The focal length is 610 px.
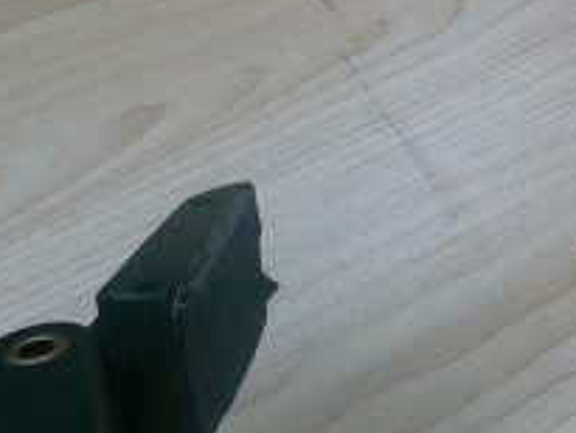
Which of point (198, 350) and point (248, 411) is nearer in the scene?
point (198, 350)

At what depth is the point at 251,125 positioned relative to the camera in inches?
7.85

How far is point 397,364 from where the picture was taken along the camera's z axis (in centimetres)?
16.3

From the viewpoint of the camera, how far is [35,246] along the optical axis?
18.3 cm

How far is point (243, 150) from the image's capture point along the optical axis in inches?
7.68

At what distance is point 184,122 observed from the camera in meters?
0.201

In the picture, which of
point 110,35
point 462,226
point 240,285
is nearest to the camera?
point 240,285

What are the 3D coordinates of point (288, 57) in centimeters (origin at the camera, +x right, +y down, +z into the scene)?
(0.1, -5.3, 21.1)

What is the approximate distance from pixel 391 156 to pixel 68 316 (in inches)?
4.04

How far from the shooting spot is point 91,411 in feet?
0.214

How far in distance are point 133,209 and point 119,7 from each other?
7.9 centimetres

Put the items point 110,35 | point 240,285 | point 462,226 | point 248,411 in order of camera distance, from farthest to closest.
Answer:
point 110,35 > point 462,226 > point 248,411 > point 240,285

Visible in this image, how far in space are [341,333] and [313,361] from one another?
11 mm

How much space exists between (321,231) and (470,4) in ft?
0.358

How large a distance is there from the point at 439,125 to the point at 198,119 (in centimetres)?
7.7

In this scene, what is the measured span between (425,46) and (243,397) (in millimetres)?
133

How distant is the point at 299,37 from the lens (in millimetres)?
215

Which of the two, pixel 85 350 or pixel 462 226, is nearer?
pixel 85 350

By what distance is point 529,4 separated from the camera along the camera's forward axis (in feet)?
0.726

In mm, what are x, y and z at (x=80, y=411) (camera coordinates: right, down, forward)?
(-20, 20, 65)

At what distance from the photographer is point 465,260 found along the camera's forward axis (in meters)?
0.175

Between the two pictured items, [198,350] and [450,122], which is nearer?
[198,350]

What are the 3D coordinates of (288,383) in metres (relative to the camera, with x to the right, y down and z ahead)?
(0.001, 0.044, 0.162)
